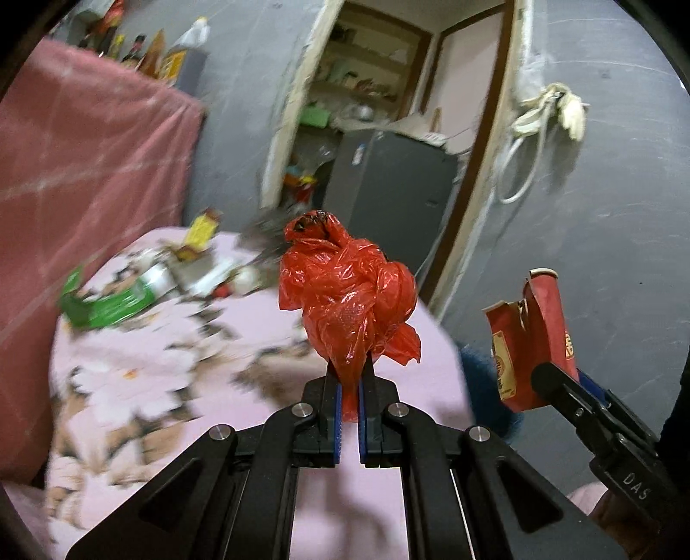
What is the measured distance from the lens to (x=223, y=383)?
6.79 inches

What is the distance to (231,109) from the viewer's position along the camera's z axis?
0.525 metres

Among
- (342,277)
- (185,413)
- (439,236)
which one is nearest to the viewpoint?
(342,277)

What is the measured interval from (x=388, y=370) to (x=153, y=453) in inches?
8.12

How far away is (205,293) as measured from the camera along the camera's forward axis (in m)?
0.254

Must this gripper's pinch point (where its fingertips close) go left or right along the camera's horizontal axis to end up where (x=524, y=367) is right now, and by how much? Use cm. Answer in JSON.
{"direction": "right", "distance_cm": 10.1}

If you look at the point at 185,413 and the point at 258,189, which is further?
the point at 258,189

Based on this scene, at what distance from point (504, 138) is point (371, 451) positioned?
1.029m

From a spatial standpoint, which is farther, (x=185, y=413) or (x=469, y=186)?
(x=469, y=186)

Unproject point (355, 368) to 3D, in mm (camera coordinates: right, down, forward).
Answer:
(3, 27, 89)

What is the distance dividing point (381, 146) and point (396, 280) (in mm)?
1092

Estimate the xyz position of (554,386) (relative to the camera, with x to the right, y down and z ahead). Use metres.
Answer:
(0.103, 0.048, 0.095)

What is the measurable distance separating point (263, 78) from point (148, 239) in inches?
20.34

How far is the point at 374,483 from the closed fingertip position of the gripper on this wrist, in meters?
0.091

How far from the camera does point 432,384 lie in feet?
0.783

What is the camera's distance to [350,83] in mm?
1523

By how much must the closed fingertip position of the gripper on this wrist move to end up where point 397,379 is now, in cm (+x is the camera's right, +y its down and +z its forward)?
(4.7, 4.7, 10.0)

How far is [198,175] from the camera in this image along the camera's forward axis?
0.589 m

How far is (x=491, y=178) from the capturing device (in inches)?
30.79

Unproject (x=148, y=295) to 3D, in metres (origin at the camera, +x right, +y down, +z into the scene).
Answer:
(-0.189, 0.005, 0.201)

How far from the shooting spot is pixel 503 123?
689 mm

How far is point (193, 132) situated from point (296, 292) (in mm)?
595

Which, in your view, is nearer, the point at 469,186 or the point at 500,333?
the point at 500,333

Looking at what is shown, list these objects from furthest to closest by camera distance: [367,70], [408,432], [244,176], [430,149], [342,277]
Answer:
[367,70]
[430,149]
[244,176]
[342,277]
[408,432]

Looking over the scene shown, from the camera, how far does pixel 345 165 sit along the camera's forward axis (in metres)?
1.225

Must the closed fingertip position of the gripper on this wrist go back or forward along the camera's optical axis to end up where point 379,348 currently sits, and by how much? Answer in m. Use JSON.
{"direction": "back", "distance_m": 0.027}

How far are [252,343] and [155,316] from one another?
101 mm
